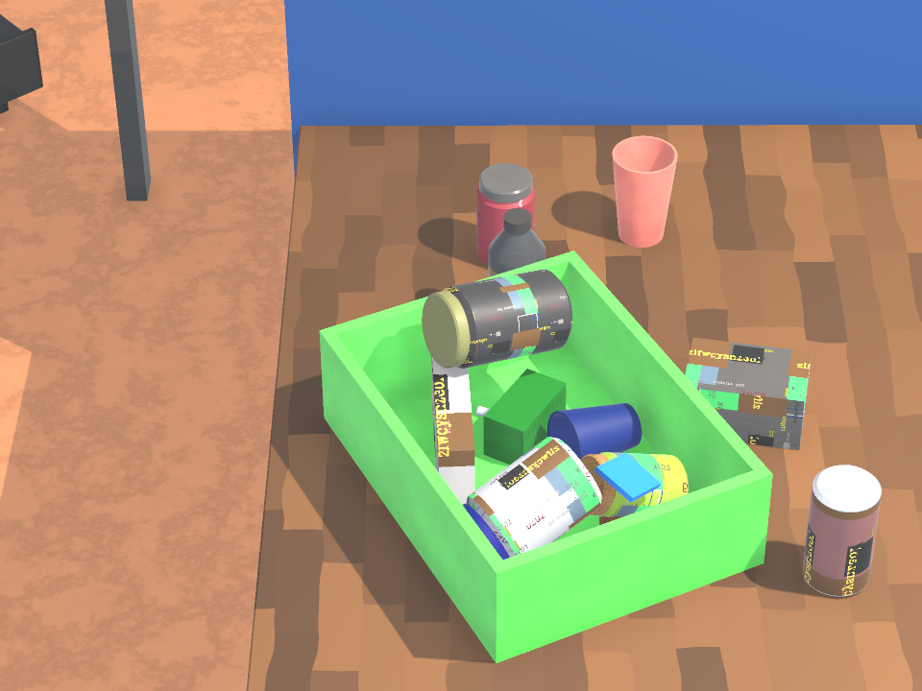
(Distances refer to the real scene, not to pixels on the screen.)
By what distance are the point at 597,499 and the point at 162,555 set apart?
1.09m

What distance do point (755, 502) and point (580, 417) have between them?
0.22 metres

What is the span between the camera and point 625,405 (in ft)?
8.49

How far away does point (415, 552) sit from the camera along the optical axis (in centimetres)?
250.0

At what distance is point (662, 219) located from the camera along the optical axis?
9.414 ft

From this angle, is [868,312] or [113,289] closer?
[868,312]

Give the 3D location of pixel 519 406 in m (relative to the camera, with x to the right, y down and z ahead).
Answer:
(0.060, 0.063, 2.586)

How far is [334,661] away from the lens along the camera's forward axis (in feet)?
7.83

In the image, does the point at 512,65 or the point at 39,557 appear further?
the point at 39,557

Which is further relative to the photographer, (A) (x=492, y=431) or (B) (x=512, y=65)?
(B) (x=512, y=65)

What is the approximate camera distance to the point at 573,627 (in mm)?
2405

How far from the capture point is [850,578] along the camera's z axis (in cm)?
242.9

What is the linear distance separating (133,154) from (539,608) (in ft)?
5.75

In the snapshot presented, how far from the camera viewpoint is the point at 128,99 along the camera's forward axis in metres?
3.85

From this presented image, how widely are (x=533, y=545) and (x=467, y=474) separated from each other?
0.13 metres

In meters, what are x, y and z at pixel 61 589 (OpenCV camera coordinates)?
(-0.529, 0.324, 3.308)

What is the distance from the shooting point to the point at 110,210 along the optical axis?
396.2 centimetres
